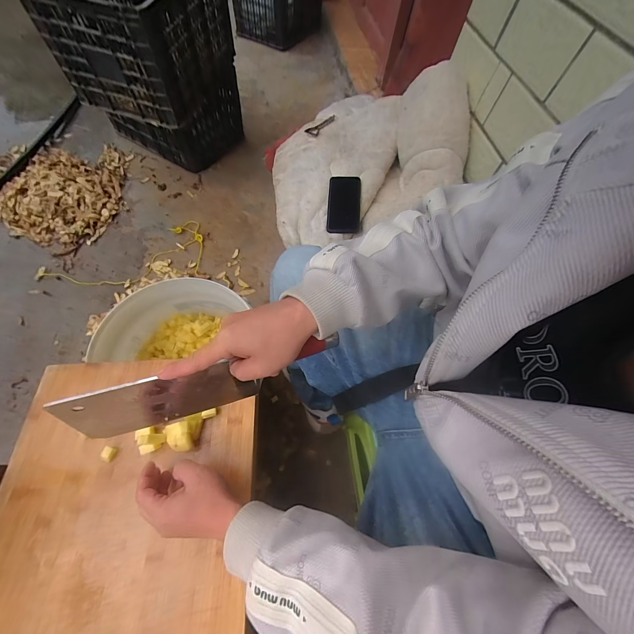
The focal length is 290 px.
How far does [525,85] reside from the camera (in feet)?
1.93

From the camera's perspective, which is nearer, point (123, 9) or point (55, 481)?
point (55, 481)

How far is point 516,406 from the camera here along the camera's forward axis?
173 millimetres

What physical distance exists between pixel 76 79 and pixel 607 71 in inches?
51.02

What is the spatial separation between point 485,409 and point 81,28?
1199mm

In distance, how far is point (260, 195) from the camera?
3.881ft

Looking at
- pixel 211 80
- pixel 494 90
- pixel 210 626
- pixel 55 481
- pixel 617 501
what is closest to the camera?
pixel 617 501

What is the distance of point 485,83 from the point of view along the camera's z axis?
67.8 centimetres

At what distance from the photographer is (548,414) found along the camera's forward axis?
159mm

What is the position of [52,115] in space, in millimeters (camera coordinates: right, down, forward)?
(-1305, -996, 1434)

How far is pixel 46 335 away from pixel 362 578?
1.04 meters

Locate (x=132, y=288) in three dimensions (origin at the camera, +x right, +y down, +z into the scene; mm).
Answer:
(-590, -91, 930)

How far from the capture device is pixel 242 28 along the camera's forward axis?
2.00m

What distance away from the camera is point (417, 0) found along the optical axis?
53.24 inches

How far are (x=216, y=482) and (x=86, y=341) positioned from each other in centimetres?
77.0

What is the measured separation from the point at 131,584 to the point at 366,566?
309 mm

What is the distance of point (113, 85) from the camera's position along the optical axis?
861 mm

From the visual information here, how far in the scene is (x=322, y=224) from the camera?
72.0 cm

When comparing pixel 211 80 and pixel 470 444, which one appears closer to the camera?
pixel 470 444

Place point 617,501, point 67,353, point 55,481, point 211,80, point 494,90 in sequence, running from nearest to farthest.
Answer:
point 617,501
point 55,481
point 494,90
point 67,353
point 211,80

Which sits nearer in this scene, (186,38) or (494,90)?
(494,90)

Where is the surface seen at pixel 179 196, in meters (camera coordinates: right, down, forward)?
(-0.545, -0.475, 1.149)

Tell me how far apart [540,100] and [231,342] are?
0.71 metres
